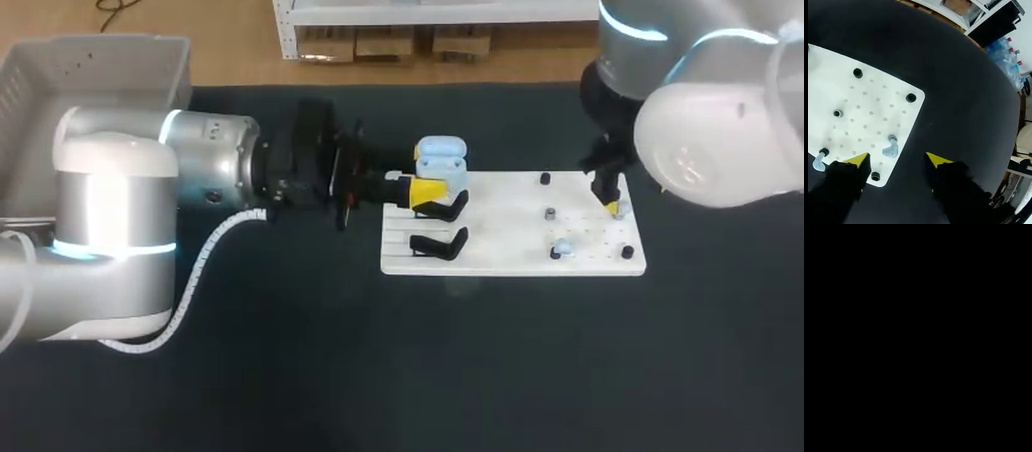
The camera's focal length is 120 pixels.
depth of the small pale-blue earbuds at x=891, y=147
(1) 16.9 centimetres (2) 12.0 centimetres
2

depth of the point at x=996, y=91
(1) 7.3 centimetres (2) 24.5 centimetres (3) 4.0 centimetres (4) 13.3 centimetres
2

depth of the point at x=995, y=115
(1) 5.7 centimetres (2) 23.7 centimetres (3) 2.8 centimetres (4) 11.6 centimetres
2

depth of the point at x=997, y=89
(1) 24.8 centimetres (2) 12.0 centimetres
1

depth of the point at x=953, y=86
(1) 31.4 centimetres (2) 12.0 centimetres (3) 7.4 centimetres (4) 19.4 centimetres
4

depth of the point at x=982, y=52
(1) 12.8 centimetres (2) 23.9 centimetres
2

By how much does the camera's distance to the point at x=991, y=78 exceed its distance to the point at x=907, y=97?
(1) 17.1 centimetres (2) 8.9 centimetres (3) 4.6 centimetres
2

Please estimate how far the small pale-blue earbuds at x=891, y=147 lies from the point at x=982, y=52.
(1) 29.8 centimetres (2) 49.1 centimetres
1

